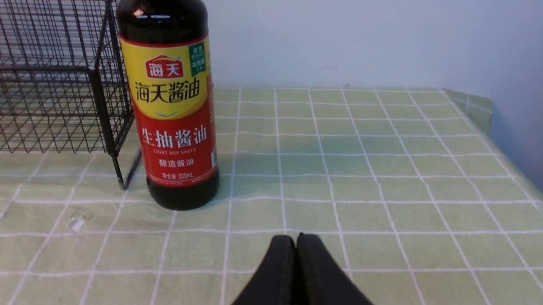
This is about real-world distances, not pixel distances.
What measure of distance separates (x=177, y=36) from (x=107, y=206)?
0.183 metres

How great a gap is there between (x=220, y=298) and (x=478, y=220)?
24.0 centimetres

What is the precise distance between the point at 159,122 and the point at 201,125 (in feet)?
0.112

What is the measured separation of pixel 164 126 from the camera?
317 mm

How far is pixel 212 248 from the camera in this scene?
1.096 ft

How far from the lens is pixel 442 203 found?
383 millimetres

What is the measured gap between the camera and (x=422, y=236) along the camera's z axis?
346 mm

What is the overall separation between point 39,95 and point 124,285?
0.369 m

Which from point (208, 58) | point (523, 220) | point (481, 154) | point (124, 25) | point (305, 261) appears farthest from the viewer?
point (481, 154)

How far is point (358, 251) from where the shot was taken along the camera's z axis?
0.331 metres

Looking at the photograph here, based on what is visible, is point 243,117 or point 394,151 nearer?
point 394,151

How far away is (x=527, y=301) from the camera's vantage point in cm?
29.1

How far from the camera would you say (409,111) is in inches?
21.32

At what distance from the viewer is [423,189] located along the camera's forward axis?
0.401m

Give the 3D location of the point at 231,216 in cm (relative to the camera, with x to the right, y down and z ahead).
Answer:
(-3.6, 5.8, 36.7)

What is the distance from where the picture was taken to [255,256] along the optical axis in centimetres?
32.7

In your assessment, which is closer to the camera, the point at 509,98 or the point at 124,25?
the point at 124,25

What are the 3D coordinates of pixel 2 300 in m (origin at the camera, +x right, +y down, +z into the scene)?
(-0.193, 0.107, 0.292)

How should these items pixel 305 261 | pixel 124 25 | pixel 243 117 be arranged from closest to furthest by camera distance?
pixel 305 261 < pixel 124 25 < pixel 243 117

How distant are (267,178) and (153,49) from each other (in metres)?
0.182

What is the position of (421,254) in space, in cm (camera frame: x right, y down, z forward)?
(12.4, 8.4, 33.0)

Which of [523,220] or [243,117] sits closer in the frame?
[523,220]

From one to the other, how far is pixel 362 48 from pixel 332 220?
0.983 ft
